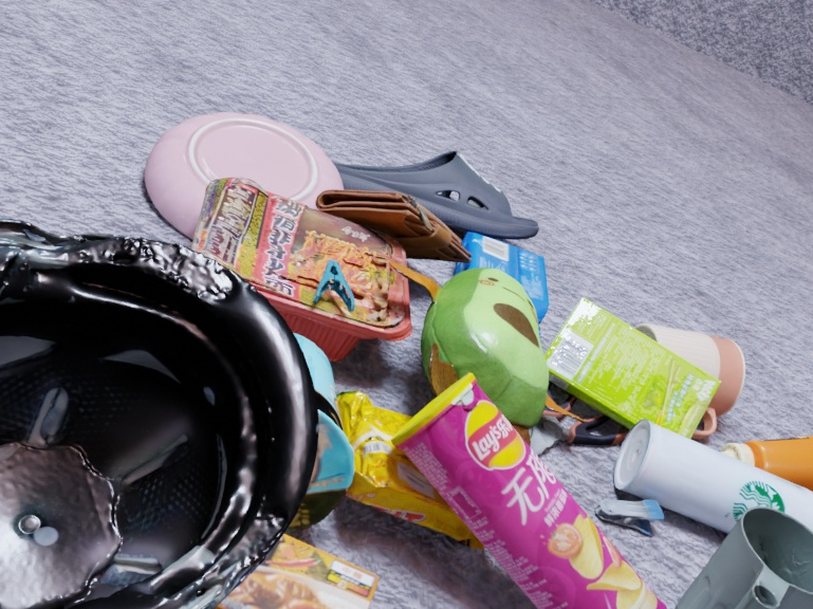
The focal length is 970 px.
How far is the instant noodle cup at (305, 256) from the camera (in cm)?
82.9
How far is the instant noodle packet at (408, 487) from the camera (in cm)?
70.7
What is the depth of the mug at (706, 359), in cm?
99.2
